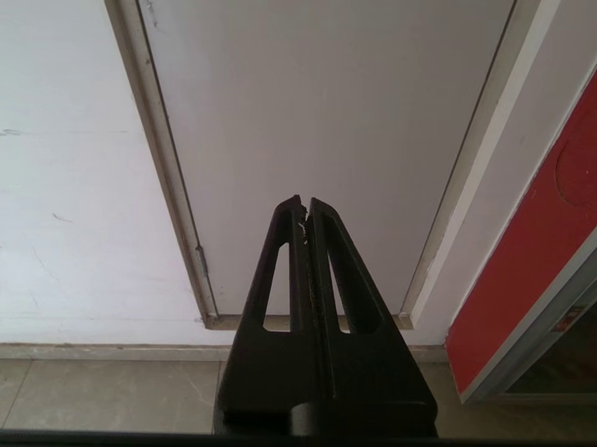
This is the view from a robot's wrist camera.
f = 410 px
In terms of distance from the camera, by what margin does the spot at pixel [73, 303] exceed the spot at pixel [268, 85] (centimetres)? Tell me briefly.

Approximately 37.6 cm.

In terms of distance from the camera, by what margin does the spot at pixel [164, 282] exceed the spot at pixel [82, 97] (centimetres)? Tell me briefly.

Approximately 33.2 cm.

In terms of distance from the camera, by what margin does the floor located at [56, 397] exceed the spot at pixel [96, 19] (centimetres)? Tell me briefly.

Approximately 56.8 cm.

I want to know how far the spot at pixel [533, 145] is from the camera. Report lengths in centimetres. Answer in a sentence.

It's 70.3 cm away.

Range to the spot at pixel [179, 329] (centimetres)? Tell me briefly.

About 110.9 cm from the camera.

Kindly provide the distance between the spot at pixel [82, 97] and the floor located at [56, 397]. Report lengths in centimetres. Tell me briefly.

Roughly 93.4 cm.

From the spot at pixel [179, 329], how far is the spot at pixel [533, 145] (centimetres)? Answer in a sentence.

I'd say 93.2 cm.

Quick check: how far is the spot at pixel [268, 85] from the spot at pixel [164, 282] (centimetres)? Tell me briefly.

55.0 cm

